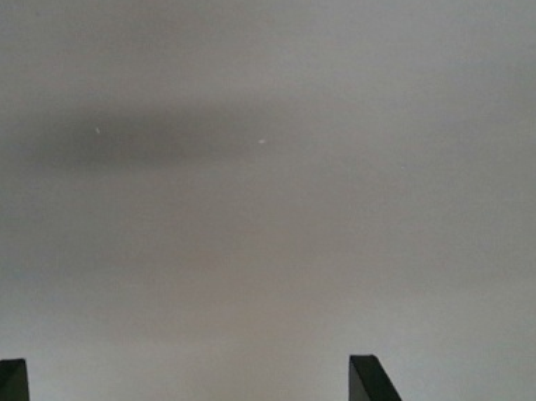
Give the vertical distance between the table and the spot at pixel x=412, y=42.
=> Its height is 0.000 m.
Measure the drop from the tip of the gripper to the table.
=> I'd estimate 0.214 m.
